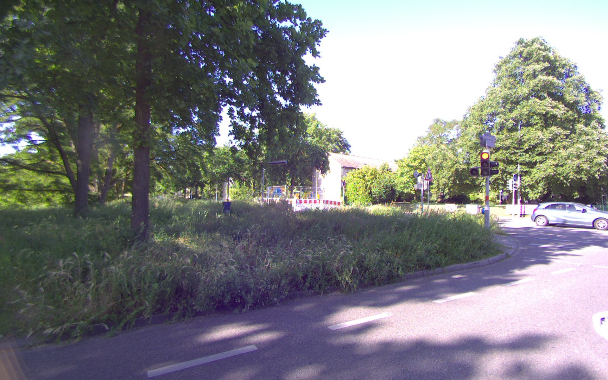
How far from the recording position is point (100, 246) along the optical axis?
221 inches

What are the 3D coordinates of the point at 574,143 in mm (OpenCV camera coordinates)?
(20744, -3624, 24115)

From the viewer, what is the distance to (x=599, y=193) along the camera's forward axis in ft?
98.3

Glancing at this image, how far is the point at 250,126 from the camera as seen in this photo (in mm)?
8005

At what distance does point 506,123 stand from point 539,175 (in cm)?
523

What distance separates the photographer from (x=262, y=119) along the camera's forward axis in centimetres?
670

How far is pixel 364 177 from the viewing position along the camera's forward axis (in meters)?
48.6

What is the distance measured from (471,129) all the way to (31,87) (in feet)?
106

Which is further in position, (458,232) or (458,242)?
(458,232)

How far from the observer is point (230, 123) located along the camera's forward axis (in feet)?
25.5

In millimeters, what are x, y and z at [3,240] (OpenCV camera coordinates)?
(-4576, 698, 4702)

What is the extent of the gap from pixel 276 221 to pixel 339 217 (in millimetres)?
1793

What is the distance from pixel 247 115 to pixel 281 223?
279 cm

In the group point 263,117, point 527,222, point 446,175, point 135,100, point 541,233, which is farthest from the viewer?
point 446,175

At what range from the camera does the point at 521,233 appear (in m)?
13.3

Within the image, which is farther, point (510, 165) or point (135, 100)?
point (510, 165)

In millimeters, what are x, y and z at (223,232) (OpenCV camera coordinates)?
(-1818, 845, 6836)

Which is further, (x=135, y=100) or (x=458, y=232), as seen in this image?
(x=458, y=232)

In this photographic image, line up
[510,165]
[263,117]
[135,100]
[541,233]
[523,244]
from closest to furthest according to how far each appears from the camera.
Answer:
[135,100] < [263,117] < [523,244] < [541,233] < [510,165]

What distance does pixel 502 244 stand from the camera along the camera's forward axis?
10.3 m

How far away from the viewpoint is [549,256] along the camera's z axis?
8076 millimetres

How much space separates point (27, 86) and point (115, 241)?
384cm

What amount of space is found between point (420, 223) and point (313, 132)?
25098mm
